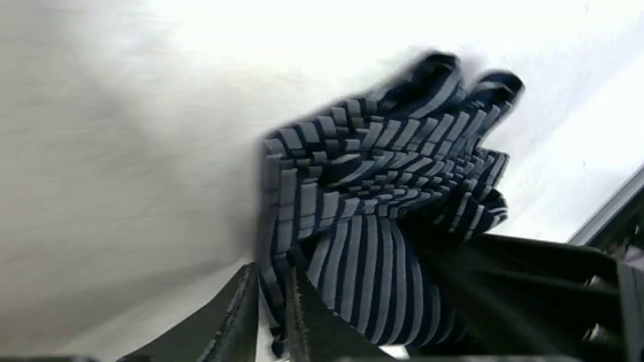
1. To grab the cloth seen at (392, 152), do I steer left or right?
Right.
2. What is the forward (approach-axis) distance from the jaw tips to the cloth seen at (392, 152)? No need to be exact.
4 cm.
